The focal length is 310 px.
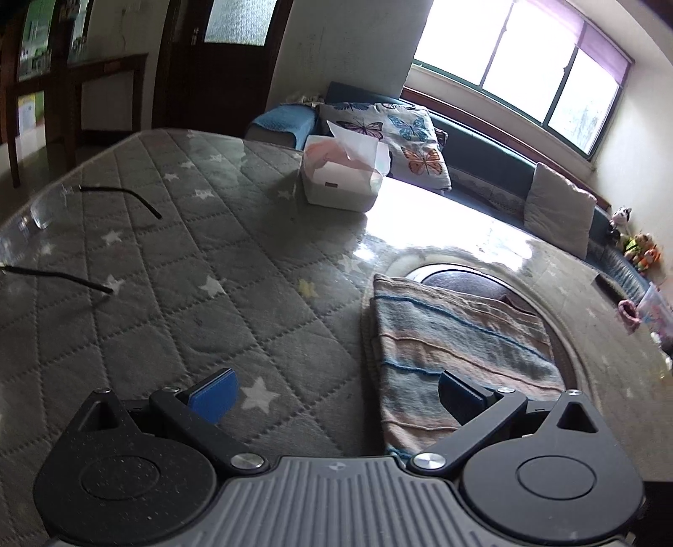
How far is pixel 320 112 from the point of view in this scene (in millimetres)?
1366

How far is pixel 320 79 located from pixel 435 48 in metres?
1.159

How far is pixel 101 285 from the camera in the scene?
19.7cm

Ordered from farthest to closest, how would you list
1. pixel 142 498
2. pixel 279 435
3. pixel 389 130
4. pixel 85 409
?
pixel 389 130 → pixel 279 435 → pixel 85 409 → pixel 142 498

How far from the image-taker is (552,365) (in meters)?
0.250

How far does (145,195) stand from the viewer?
0.299 m

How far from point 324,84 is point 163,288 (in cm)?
184.4

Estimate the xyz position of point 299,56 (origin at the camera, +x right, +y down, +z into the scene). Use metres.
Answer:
(-0.233, -1.428, 1.446)

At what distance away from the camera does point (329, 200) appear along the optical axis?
36.8cm

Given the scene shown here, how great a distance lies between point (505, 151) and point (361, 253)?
1.829 m

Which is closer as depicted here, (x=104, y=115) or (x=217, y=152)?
(x=217, y=152)

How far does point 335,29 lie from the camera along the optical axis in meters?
1.324

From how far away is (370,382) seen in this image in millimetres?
212

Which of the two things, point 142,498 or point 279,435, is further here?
point 279,435

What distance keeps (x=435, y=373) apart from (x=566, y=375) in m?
0.218

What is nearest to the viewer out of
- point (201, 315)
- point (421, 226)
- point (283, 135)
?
point (201, 315)

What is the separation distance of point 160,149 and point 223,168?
134mm

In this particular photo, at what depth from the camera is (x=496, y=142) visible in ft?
5.632

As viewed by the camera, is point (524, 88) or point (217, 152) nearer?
point (217, 152)

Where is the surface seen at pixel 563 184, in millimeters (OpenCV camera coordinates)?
(1464, -729, 1555)

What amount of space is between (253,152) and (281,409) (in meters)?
0.420

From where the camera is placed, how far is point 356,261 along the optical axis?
1.019 feet

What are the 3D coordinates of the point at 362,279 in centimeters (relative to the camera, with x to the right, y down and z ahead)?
(2.3, -1.6, 29.2)
